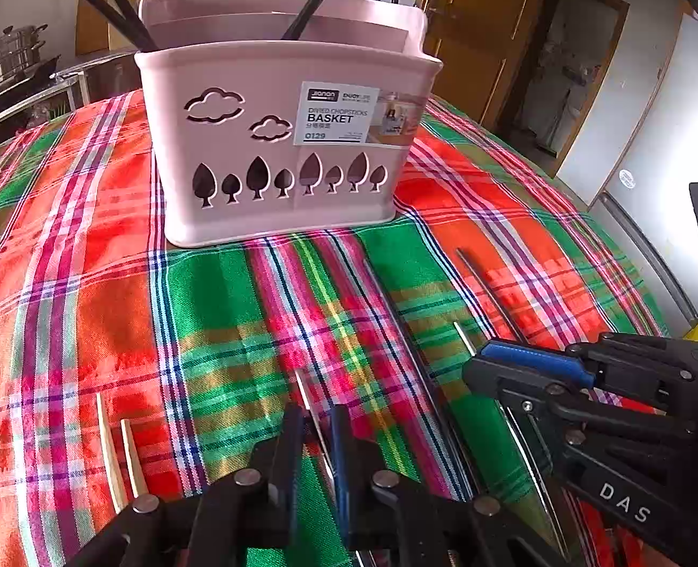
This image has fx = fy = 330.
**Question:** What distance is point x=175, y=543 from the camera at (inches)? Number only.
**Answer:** 2.0

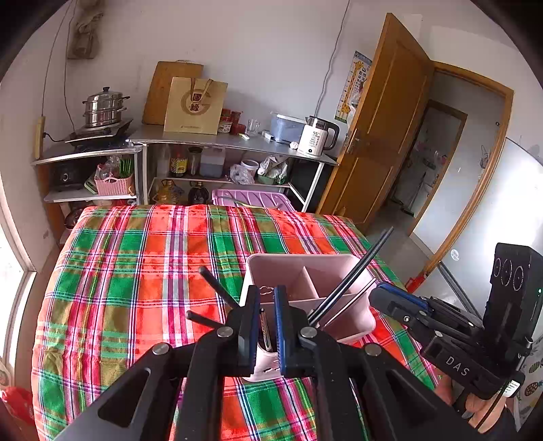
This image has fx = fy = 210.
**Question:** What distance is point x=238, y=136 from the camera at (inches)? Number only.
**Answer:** 45.3

